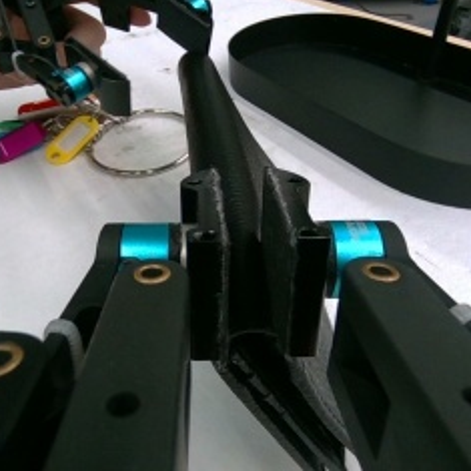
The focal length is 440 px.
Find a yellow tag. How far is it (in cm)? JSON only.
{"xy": [81, 131], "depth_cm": 32.6}
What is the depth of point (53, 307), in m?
0.219
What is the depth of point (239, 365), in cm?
9.8
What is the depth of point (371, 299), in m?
0.068
